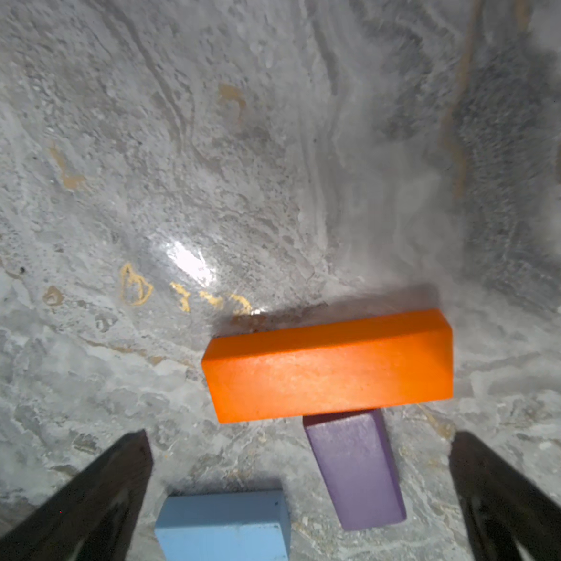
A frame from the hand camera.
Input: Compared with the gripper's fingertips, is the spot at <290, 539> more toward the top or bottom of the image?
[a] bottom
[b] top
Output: a
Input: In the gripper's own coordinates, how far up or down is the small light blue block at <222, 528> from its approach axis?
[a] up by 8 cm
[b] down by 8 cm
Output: b
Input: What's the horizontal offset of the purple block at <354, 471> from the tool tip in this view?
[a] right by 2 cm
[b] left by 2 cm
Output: a
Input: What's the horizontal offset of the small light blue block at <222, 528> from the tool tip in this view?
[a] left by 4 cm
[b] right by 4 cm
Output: a
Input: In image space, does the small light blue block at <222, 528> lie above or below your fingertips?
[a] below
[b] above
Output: a
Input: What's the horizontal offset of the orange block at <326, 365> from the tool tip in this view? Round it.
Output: Right by 1 cm
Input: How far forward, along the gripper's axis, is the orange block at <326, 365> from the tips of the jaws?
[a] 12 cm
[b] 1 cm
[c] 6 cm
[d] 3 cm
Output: d
